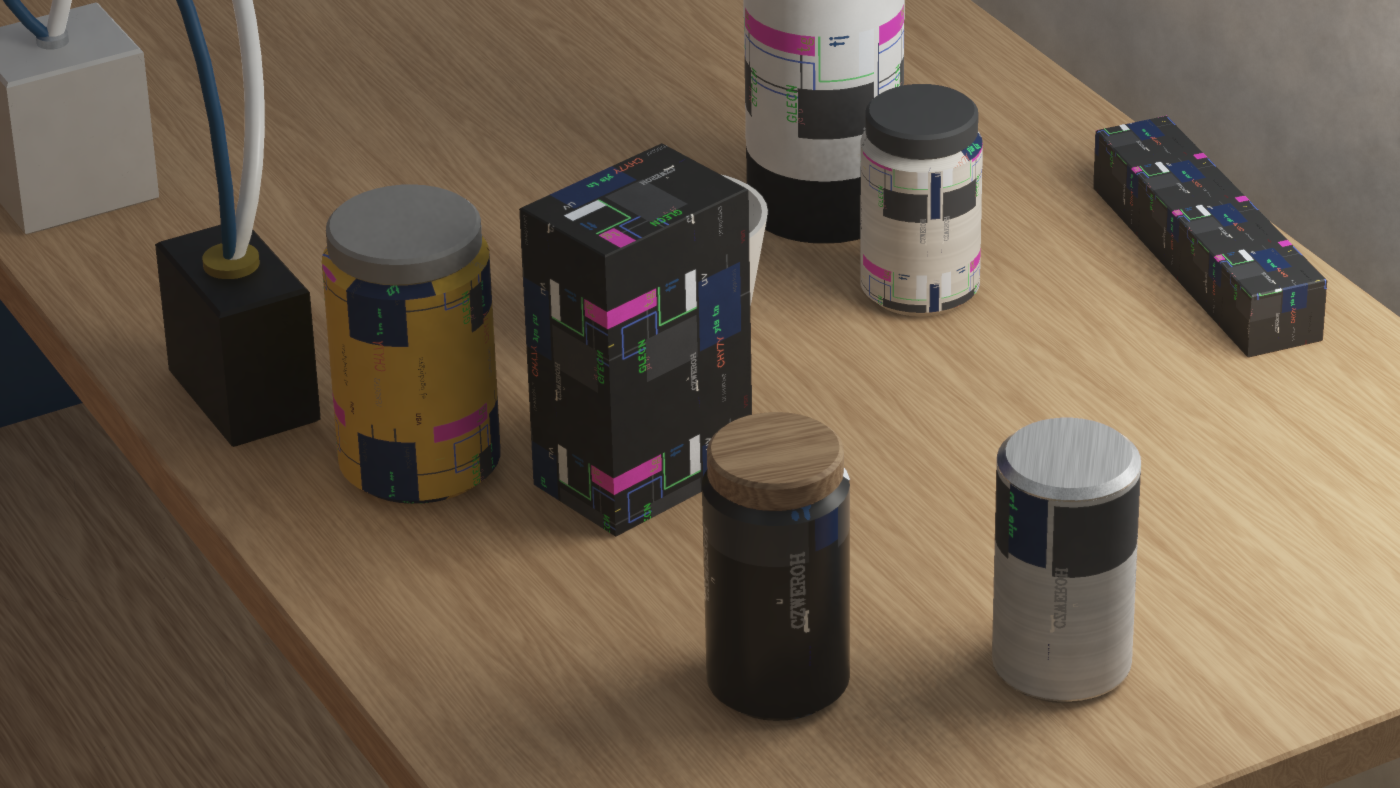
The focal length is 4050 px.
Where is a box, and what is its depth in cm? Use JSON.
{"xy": [1210, 236], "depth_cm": 217.5}
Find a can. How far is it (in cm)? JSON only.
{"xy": [1065, 559], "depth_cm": 184.8}
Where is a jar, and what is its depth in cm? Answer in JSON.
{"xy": [920, 200], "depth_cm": 214.0}
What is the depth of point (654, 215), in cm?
196.0
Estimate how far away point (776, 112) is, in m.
2.218
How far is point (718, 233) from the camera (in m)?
1.978
